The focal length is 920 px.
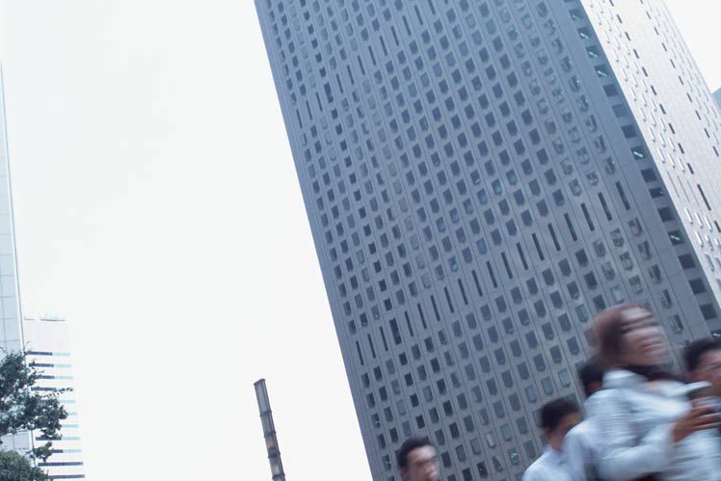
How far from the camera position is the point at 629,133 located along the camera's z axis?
3142 inches

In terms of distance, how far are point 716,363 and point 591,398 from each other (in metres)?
0.56

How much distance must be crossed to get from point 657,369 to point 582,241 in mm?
79662

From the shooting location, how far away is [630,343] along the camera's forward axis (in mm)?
3043

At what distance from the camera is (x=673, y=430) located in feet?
8.62

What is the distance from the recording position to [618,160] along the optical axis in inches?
3120

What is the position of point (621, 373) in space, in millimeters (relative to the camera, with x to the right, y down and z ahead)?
(840, 434, 3018)

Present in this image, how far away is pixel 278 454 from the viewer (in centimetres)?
3252

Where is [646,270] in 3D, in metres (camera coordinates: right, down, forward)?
(22.85, 2.52, 75.76)

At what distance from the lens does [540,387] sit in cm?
8072

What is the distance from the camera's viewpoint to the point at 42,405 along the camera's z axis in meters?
19.7

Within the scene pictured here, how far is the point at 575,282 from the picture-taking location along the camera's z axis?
8066cm

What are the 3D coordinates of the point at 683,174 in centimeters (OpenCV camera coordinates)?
(2769, -549, 8200)

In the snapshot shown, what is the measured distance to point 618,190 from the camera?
7875cm

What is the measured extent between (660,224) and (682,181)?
6.91 m

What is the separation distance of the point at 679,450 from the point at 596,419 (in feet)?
0.93

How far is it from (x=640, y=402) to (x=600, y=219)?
79.1 meters

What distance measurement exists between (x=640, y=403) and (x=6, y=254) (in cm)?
8046
